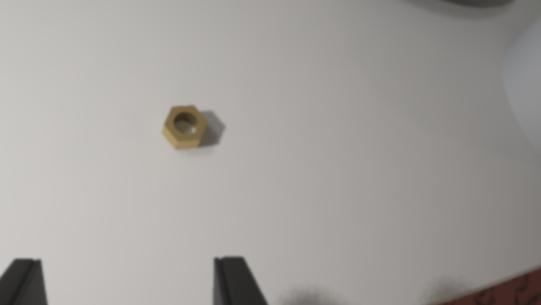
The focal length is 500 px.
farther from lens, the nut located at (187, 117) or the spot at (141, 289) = nut located at (187, 117)
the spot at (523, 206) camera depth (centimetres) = 25
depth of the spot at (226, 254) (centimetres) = 19
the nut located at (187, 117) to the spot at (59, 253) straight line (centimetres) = 8
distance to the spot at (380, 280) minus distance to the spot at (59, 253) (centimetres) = 4
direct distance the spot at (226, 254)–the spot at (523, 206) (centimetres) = 17
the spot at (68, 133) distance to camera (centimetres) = 19
